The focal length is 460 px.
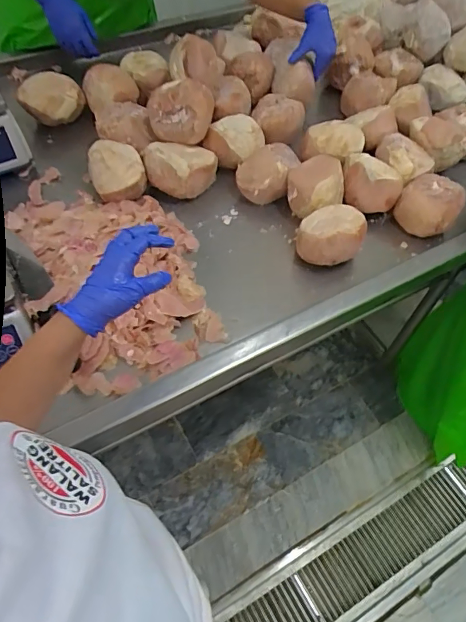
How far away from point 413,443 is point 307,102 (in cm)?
114.9

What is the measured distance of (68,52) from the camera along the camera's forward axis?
47.42 inches

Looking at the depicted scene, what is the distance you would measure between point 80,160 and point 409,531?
1.440 metres

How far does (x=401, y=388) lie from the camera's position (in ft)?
5.459

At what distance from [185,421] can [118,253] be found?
3.551 ft

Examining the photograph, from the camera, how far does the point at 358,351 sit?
5.672 ft

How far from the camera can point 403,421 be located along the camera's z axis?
1588 millimetres

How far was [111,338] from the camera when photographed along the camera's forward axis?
759 mm

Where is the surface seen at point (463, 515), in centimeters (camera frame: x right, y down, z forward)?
(72.9, 64.4, 143.7)

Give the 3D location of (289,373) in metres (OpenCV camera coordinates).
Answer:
(0.212, 0.231, 1.696)

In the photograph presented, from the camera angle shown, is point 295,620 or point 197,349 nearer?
point 197,349

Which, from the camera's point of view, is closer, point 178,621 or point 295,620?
point 178,621

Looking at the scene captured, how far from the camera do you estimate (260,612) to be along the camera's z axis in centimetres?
127.8

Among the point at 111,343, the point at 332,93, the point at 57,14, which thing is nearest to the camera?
the point at 111,343

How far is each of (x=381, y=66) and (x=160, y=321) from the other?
3.029 feet

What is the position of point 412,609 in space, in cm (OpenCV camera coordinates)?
(51.1, 84.9, 129.7)

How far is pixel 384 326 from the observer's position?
182.2 cm

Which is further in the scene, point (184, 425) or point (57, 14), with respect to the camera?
point (184, 425)

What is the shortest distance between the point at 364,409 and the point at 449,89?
101.0 centimetres

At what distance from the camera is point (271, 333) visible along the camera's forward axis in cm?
75.4

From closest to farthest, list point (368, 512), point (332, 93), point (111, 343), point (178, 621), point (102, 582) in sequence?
point (102, 582) → point (178, 621) → point (111, 343) → point (332, 93) → point (368, 512)

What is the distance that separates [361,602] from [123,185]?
1.291m

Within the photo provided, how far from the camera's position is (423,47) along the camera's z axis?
3.853 ft
